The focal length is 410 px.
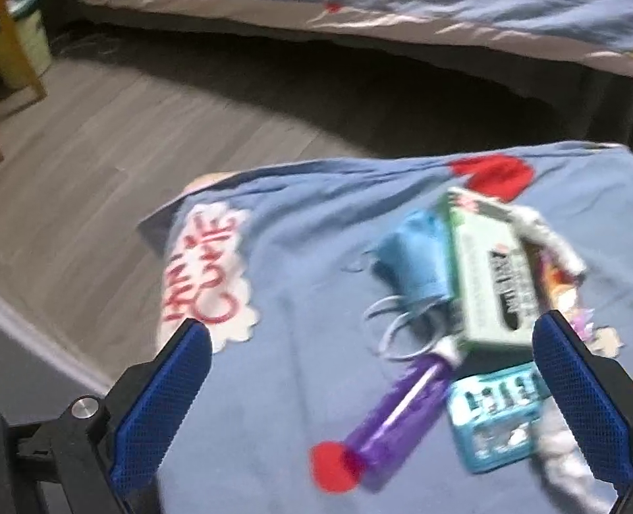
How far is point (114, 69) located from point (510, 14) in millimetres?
1043

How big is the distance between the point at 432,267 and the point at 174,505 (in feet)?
0.807

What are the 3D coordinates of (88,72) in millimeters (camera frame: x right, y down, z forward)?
(-718, -523, 1003)

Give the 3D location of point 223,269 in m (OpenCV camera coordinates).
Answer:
(-0.073, 0.010, 0.311)

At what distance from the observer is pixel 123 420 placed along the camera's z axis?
0.072 m

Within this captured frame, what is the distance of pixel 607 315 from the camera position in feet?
0.909

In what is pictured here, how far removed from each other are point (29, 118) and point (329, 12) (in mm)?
914

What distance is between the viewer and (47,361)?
0.188 m

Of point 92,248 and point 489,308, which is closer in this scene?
point 489,308

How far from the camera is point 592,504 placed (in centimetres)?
18.6

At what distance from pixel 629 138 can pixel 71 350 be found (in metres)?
0.988

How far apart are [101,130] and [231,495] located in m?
0.873

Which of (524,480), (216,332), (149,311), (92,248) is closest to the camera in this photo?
(524,480)

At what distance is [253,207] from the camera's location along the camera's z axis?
350 millimetres

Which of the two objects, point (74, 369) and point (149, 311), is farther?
point (149, 311)

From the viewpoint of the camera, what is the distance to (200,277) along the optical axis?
0.316m

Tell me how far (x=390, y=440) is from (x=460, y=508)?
0.237 ft

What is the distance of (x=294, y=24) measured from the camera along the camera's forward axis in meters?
0.671

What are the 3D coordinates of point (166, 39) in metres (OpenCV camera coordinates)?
(-0.476, -0.632, 1.039)

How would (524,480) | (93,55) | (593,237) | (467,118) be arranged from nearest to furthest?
(524,480)
(593,237)
(467,118)
(93,55)

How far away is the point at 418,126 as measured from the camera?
75.5cm

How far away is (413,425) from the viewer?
23.1 cm
